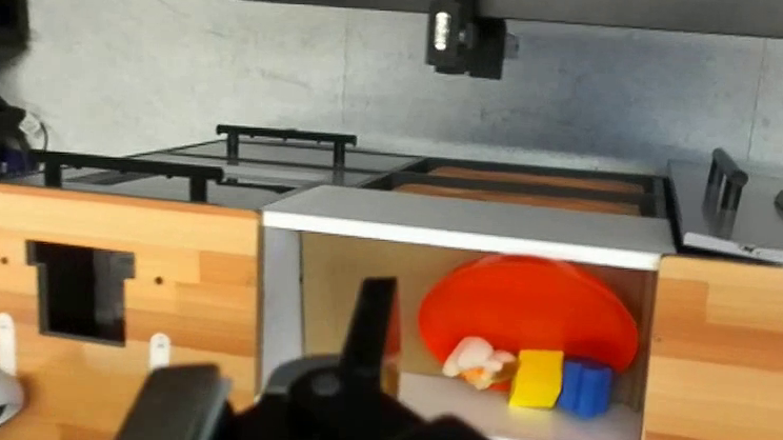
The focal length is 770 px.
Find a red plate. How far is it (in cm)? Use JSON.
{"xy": [525, 302], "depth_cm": 65.7}
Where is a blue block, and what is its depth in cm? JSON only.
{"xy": [586, 378], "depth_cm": 65.8}
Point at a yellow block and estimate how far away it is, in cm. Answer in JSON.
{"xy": [535, 392], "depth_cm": 67.8}
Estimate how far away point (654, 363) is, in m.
0.588
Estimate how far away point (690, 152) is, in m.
1.126
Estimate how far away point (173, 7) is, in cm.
127.3
